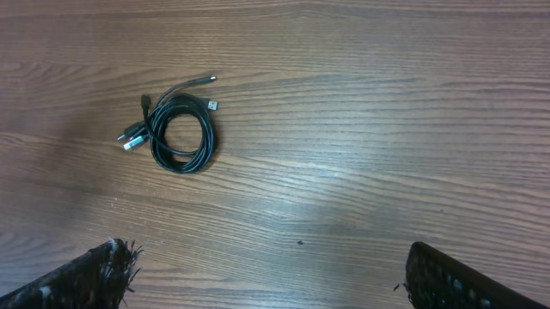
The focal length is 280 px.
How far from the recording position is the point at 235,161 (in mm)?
383

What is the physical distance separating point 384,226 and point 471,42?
0.249m

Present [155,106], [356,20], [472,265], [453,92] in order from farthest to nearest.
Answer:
[155,106], [356,20], [453,92], [472,265]

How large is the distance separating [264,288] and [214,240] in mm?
91

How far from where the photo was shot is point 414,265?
9.0 cm

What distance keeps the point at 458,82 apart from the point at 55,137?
0.594 m

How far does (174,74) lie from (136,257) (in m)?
0.275

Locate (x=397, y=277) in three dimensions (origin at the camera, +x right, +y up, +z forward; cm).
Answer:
(14.8, -14.8, 32.8)

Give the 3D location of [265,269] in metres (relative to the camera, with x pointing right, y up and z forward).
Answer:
(-0.009, -0.150, 0.360)

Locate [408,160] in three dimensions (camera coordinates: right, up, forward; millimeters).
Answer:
(166, -9, 338)

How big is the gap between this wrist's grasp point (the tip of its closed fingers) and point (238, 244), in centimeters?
29.3

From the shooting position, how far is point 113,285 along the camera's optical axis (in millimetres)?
82

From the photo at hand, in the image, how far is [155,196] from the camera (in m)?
0.402

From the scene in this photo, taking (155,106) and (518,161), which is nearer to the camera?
(518,161)

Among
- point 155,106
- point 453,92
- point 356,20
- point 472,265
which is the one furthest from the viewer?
point 155,106

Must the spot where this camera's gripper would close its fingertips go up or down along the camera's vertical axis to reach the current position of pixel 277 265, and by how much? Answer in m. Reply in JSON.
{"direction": "down", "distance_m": 0.110}

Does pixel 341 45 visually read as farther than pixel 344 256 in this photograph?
Yes

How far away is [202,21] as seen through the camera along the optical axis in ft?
1.366

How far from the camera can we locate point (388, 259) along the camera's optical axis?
1.089 feet

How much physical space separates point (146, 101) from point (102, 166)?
12.2cm

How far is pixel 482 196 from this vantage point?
0.318m

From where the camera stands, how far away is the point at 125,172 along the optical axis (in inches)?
16.40

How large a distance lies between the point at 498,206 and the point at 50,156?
63.5cm

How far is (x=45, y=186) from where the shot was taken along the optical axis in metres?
0.444

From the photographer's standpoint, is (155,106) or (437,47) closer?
(437,47)

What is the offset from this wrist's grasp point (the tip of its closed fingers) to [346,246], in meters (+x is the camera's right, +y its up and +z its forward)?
(0.092, -0.081, 0.248)

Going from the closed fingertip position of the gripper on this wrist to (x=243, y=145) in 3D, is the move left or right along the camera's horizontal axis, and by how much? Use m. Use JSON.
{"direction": "left", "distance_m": 0.039}
